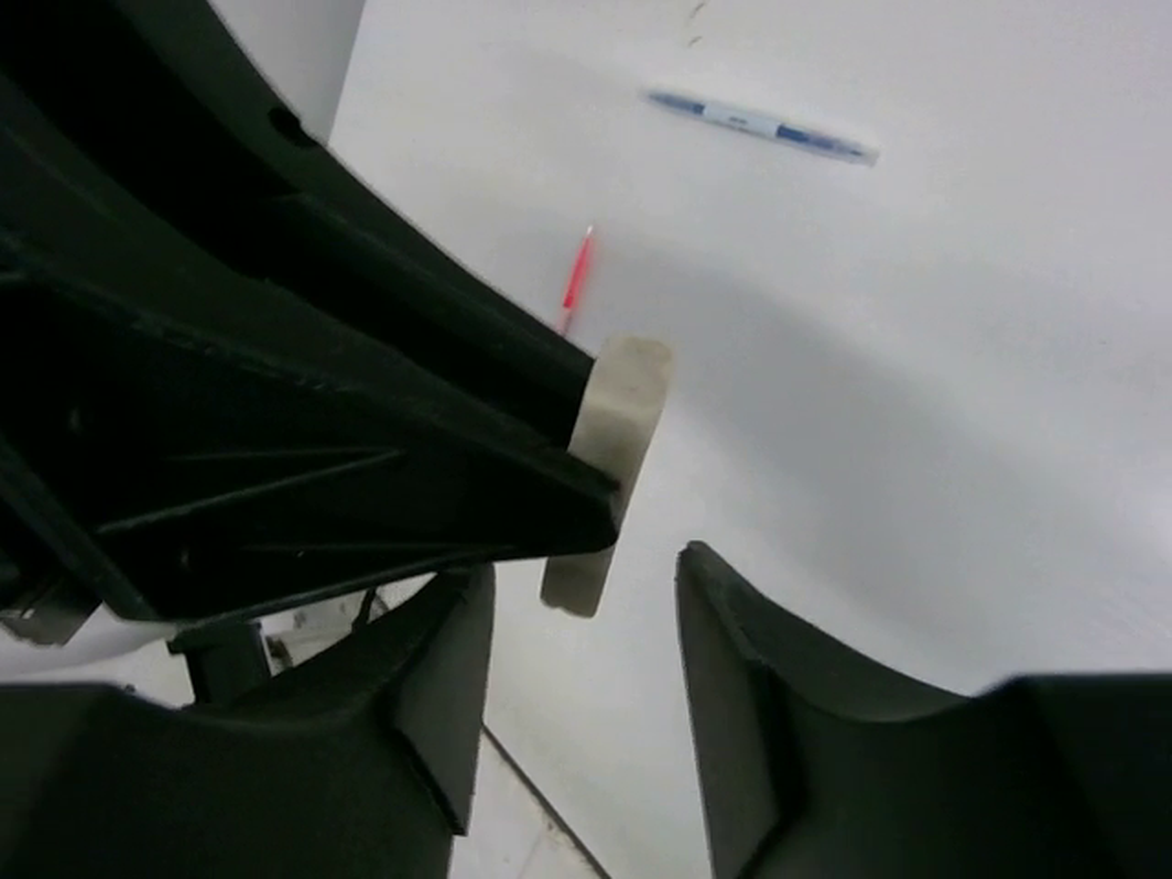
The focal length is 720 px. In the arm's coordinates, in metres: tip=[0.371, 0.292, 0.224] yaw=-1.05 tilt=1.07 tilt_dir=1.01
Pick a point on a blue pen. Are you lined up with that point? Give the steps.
Blue pen: pixel (709, 110)
Going straight down, the gripper lands at: (925, 502)
Error right in the picture ≈ -0.105 m
Error up in the picture ≈ 0.213 m
Picture right, in the arm's axes = (cos(yaw), sin(yaw)) = (cos(-1.05), sin(-1.05)) = (0.498, -0.867)
Picture up, in the arm's axes = (-sin(yaw), cos(yaw)) = (0.867, 0.498)
Move = error right × picture right + error up × picture up = -0.105 × (0.498, -0.867) + 0.213 × (0.867, 0.498) = (0.132, 0.197) m
New position = tip + move = (0.371, 0.292) + (0.132, 0.197) = (0.503, 0.489) m
Length of the move = √(0.132² + 0.197²) = 0.237 m
Lined up (within 0.02 m)? 0.237 ≥ 0.02, so no
